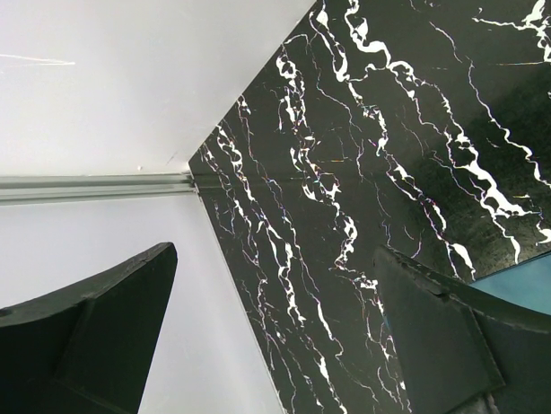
| measured depth of the surface at (x=242, y=236) | 55.8 centimetres |
| camera depth of the surface at (x=458, y=365) | 8.2 centimetres |
| 3D distance between the surface at (x=266, y=335) and the surface at (x=248, y=57) | 40.3 centimetres |
| sensor-to-surface at (x=248, y=57) distance | 46.6 centimetres |
| the surface at (x=118, y=362) depth | 9.9 centimetres |
| the surface at (x=266, y=335) z distance from camera | 53.4 centimetres |
| larger camera distance the surface at (x=363, y=133) or the surface at (x=493, y=284) | the surface at (x=363, y=133) |
